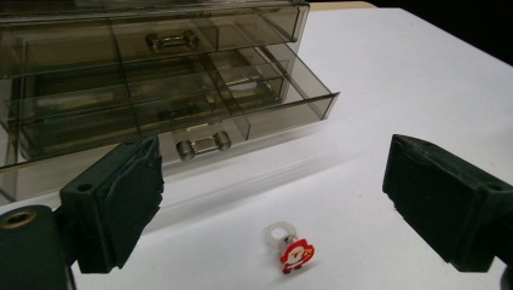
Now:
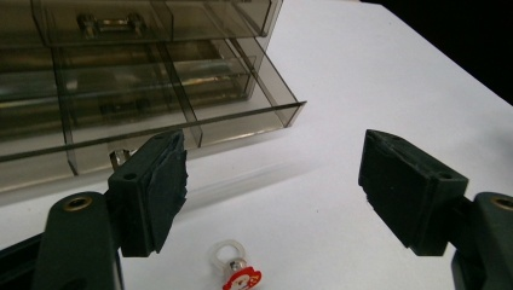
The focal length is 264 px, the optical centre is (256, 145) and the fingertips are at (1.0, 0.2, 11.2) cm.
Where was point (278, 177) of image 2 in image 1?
[319, 167]
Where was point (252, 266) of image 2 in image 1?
[305, 239]
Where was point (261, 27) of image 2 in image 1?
[291, 33]
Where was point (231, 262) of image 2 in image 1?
[285, 238]
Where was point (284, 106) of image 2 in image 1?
[319, 98]
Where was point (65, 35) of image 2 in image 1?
[136, 52]
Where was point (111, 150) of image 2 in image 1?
[177, 141]
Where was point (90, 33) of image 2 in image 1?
[155, 48]
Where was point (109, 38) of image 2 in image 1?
[168, 52]
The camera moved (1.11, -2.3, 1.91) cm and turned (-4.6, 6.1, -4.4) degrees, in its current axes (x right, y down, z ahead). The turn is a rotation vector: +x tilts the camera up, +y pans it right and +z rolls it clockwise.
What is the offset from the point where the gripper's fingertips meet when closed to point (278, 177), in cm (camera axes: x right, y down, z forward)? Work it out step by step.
Same point in image 1: (319, 167)
Lens distortion: small
Without the rotation = (319, 167) rotated by (4.6, -6.1, 4.4) degrees = (289, 149)
Disparity in y = 149 - 177 = -28 px
Pixels from centre = 149 - 145 = 4 px
Depth = (focal length * move down - pixels from centre * move ahead) / disparity = (264 * (-2.3) - 4 * 1.91) / (-28) = (-607.2 - 7.64) / (-28) = -614.84 / (-28) = 22.0 cm
Right of the camera = (x - centre x) * depth / focal length = (278 - 256) * 22.0 / 264 = 1.8 cm
Down from the camera = (y - centre y) * depth / focal length = (177 - 145) * 22.0 / 264 = 2.7 cm
From the fingertips = (right, down, depth) - fingertips = (1.8, 2.7, 22.0) - (1.0, 0.2, 11.2) = (0.8, 2.5, 10.8) cm
Is that point where the fingertips would close? no
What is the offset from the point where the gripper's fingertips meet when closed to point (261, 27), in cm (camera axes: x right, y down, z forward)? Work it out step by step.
Same point in image 1: (291, 33)
Lens distortion: small
Without the rotation = (291, 33) rotated by (4.6, -6.1, 4.4) degrees = (273, 10)
Disparity in y = 10 - 27 = -17 px
Pixels from centre = 10 - 145 = -135 px
Depth = (focal length * move down - pixels from centre * move ahead) / disparity = (264 * (-2.3) - (-135) * 1.91) / (-17) = (-607.2 - (-257.85)) / (-17) = -349.35 / (-17) = 20.6 cm
Right of the camera = (x - centre x) * depth / focal length = (261 - 256) * 20.6 / 264 = 0.4 cm
Down from the camera = (y - centre y) * depth / focal length = (27 - 145) * 20.6 / 264 = -9.2 cm
From the fingertips = (right, down, depth) - fingertips = (0.4, -9.2, 20.6) - (1.0, 0.2, 11.2) = (-0.6, -9.4, 9.4) cm
Is that point where the fingertips would close? no
